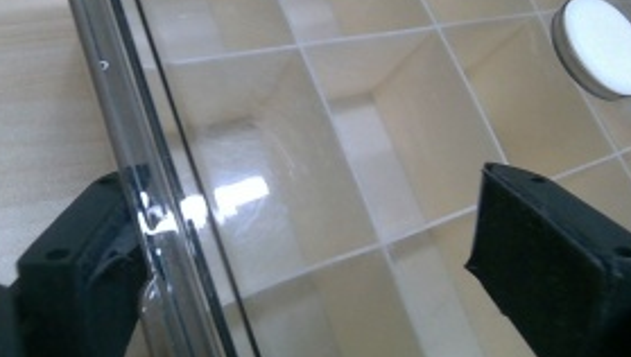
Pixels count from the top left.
What's the z-distance of the spot at (417, 209) from the camera?
Options: 15.8 inches | 8.1 inches | 4.1 inches | 31.2 inches
8.1 inches
What's the length of the vector from the spot at (548, 260) to the spot at (111, 35)?
Options: 0.4 inches | 1.6 inches | 0.8 inches | 3.4 inches
3.4 inches
What's the distance from my viewpoint to the spot at (566, 184)?
Options: 22.8 inches | 13.4 inches | 38.7 inches | 7.9 inches
7.9 inches
Distance of the spot at (591, 84) from the lens?
Options: 5.9 inches | 3.2 inches
5.9 inches
Say the depth of the spot at (548, 260).
Options: 3.2 inches | 5.9 inches
3.2 inches
